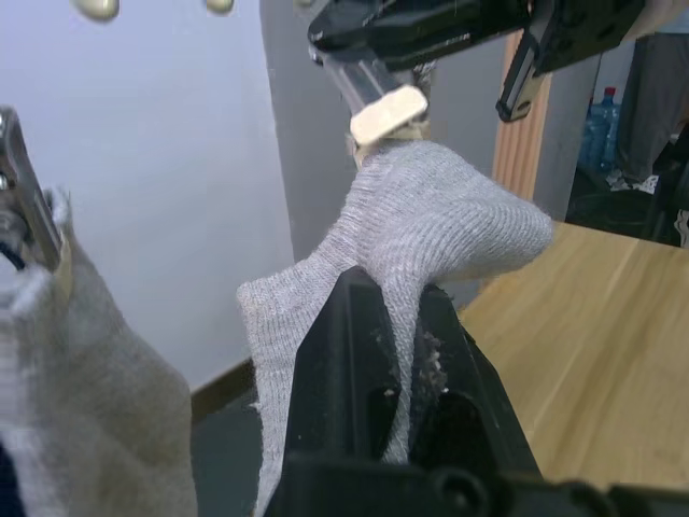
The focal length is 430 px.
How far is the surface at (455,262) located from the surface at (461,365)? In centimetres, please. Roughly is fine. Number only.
3

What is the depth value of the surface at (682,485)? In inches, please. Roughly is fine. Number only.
9

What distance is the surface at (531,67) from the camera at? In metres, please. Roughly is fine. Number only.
0.15

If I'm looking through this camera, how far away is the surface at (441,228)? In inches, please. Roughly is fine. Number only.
3

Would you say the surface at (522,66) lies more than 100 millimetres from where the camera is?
Yes.

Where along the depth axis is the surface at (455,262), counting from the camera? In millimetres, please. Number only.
86

